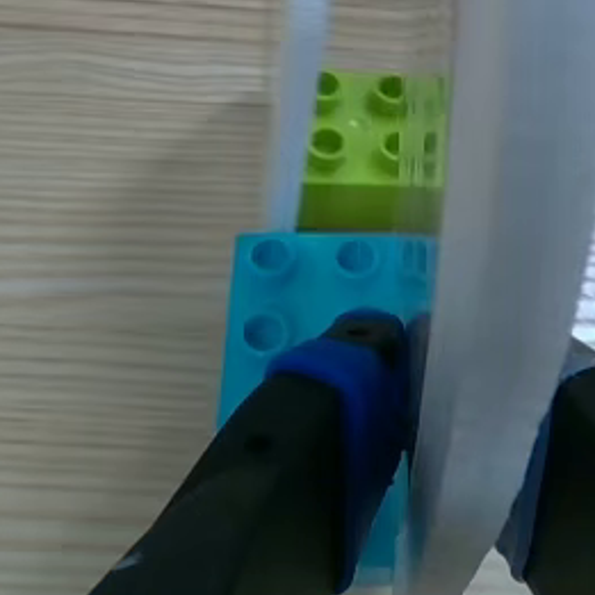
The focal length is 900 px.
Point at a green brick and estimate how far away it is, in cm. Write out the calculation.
Pixel: (381, 126)
Edges: (369, 231), (379, 76)
Size in pixels = sqrt((379 - 369)^2 + (231 - 76)^2) = 155 px
Real size: about 3.5 cm
Distance from the camera = focal length * real size / size in pixels = 900 * 3.5 / 155 = 20.3 cm
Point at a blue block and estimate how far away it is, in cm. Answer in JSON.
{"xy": [295, 279], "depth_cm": 21.0}
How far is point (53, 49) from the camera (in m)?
0.230
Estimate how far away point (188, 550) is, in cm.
9.4
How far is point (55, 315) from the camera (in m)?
0.198
